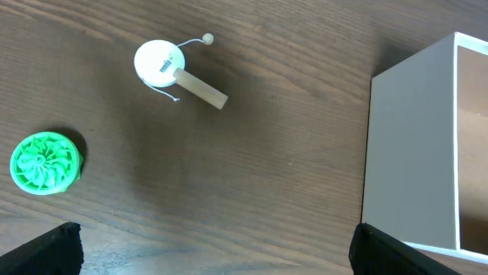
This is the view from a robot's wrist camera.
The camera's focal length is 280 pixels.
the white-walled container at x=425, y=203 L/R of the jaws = right
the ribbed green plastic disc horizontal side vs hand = left
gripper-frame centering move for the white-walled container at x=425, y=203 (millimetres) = right: 179; down: 79
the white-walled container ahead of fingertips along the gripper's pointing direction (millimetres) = 116
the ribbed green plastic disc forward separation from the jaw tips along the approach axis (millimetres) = 127
